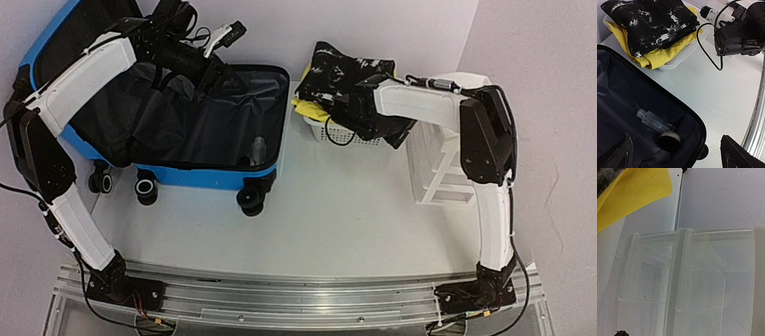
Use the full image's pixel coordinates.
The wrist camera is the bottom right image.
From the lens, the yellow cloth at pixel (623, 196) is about 9.5 cm away.
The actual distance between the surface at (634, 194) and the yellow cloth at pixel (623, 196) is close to 0.8 cm.
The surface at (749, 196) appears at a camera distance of 39.2 cm.
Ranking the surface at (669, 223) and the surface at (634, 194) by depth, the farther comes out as the surface at (669, 223).
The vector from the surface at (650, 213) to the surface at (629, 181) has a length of 23.0 cm.
